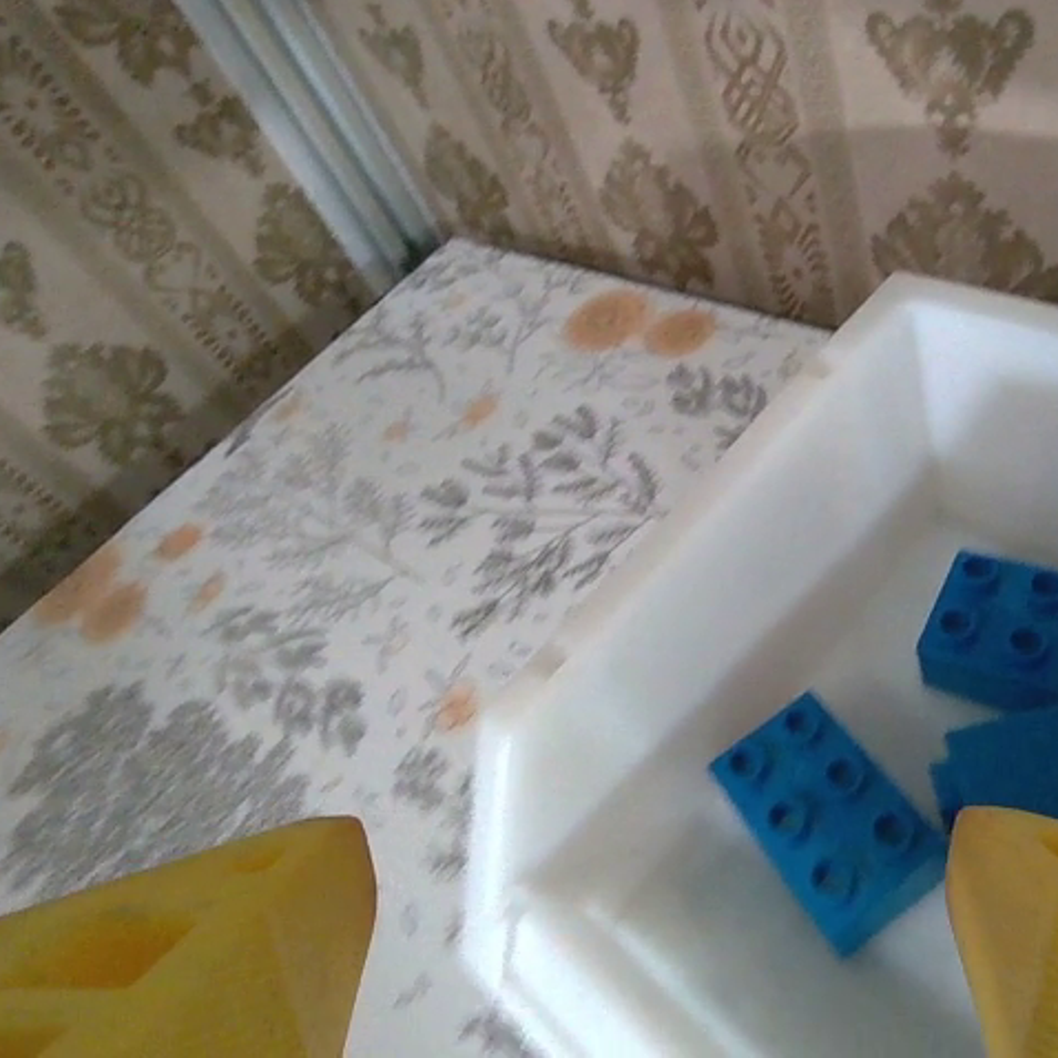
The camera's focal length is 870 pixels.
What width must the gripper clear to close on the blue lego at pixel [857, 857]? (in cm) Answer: 3
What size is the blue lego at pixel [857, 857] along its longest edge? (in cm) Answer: 5
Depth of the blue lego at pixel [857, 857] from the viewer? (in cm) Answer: 18
